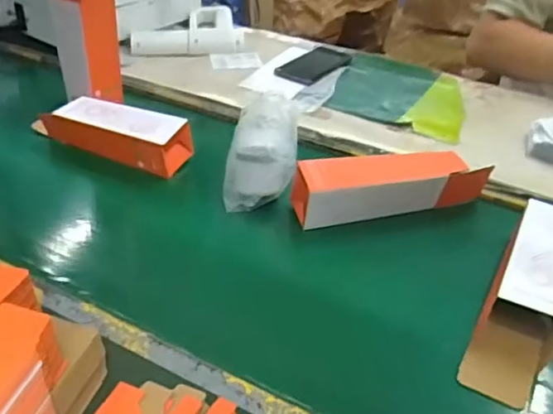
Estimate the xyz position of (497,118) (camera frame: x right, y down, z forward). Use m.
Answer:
(0.365, -0.145, 0.970)

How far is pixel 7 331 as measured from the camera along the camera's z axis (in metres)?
0.428

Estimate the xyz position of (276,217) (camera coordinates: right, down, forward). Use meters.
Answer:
(0.001, 0.013, 0.756)

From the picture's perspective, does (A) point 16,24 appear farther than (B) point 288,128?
Yes

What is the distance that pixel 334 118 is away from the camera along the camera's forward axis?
0.889 m

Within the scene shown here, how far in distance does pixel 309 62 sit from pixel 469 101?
28.2 cm

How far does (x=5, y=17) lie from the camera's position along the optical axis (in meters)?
1.075

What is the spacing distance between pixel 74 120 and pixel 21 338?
16.90 inches

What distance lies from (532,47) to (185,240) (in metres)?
0.669

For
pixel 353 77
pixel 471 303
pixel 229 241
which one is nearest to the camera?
pixel 471 303

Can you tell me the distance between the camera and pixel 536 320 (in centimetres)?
58.3

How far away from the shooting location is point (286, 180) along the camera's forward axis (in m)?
0.729

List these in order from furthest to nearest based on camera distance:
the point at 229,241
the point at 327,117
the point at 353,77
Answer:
the point at 353,77 > the point at 327,117 > the point at 229,241

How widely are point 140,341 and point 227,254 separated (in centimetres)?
18.9

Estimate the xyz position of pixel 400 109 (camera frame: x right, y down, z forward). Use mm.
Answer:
(194, -152, 920)

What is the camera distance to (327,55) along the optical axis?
1.068 m

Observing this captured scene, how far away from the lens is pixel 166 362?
52.7 cm

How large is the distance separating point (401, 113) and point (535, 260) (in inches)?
15.26

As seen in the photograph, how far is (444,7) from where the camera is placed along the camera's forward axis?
5.760 feet

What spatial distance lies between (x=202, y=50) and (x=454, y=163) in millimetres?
559

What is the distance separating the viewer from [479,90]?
39.66 inches

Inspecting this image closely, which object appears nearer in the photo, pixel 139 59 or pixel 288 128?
pixel 288 128
